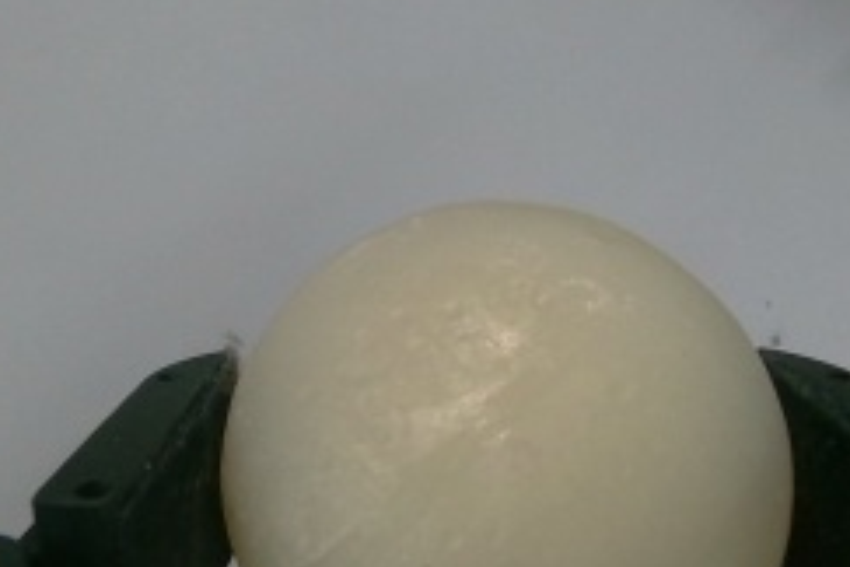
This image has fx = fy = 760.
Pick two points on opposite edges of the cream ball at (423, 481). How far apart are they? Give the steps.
Physical span ≈ 6.1 cm
Edge pixels: (225, 481), (788, 481)
Span in the image = 788 - 225 = 563 px
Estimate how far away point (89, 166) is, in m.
0.215
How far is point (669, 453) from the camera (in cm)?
7.6
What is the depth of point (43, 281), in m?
0.197
